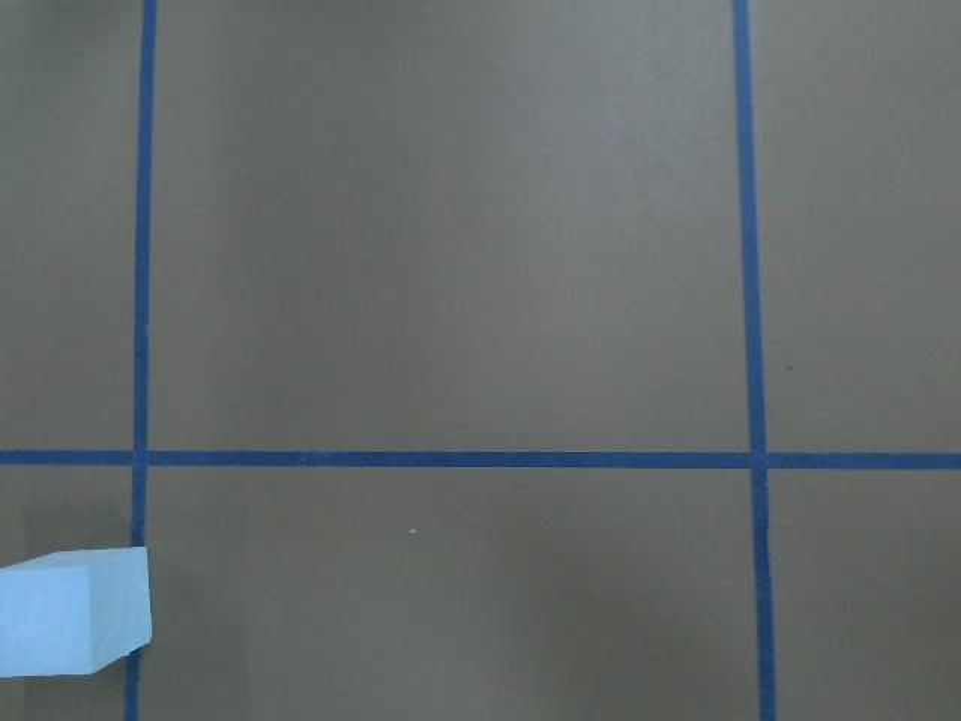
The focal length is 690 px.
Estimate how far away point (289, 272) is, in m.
0.474
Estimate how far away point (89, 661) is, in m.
0.404
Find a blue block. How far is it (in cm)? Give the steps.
Pixel: (75, 607)
Edges: (70, 551), (77, 674)
Size in pixels = sqrt((77 - 70)^2 + (674 - 551)^2) = 123 px
True size: about 8.0 cm
Distance from the camera = focal length * true size / size in pixels = 690 * 8.0 / 123 = 44.9 cm
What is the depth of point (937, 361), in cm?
43.3
